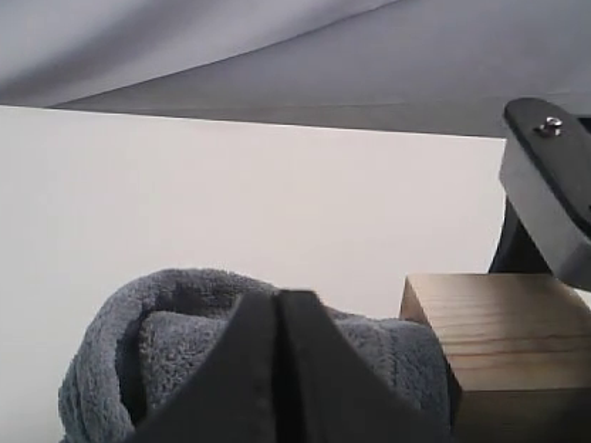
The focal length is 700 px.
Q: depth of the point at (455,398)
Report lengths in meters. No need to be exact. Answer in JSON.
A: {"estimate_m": 0.21}
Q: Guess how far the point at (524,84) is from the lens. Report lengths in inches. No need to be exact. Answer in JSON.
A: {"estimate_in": 47}
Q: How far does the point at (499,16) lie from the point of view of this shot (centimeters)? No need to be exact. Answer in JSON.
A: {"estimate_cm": 108}
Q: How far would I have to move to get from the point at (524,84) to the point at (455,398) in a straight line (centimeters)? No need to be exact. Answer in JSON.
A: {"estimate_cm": 108}
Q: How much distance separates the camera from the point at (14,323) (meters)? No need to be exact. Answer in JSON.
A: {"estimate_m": 0.39}
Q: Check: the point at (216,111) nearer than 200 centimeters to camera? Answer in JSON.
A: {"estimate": true}
